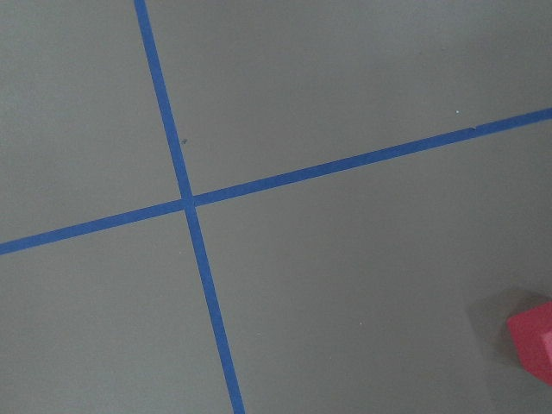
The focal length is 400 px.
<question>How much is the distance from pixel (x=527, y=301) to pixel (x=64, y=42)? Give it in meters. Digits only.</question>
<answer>0.487</answer>
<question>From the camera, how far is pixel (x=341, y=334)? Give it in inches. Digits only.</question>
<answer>14.3</answer>
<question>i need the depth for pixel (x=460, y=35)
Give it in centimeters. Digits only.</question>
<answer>36.8</answer>
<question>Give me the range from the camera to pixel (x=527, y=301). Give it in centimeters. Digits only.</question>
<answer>36.6</answer>
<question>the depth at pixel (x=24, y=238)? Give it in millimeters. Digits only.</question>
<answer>364</answer>
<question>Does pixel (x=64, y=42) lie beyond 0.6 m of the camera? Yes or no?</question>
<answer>No</answer>
